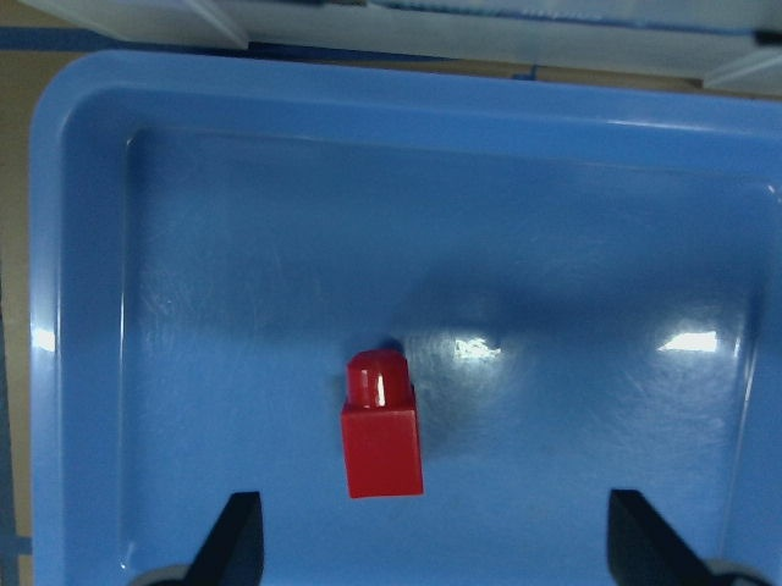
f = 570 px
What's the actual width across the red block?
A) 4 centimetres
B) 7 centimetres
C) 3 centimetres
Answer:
C
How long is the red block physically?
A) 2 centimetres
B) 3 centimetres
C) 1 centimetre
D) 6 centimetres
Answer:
D
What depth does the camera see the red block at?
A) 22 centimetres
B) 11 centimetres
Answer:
A
